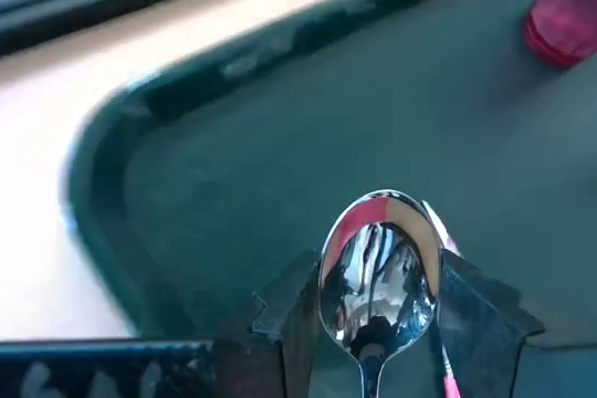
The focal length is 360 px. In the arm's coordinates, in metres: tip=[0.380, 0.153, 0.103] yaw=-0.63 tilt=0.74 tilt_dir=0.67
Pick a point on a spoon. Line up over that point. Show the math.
Spoon: at (375, 272)
Spot straight below the gripper: (376, 265)
Error right in the image ≈ -0.006 m
Error up in the image ≈ -0.005 m
Image right, in the arm's axes = (cos(yaw), sin(yaw)) = (cos(-0.63), sin(-0.63)) = (0.808, -0.589)
Image up, in the arm's axes = (-sin(yaw), cos(yaw)) = (0.589, 0.808)
Move = error right * image right + error up * image up = -0.006 * (0.808, -0.589) + (-0.005) * (0.589, 0.808) = (-0.008, -0.001) m
Target = tip + move = (0.380, 0.153) + (-0.008, -0.001) = (0.372, 0.152) m
Distance to move = sqrt((-0.008)^2 + (-0.001)^2) = 0.008 m
Already lined up (within 0.02 m)? 0.008 < 0.02, so yes
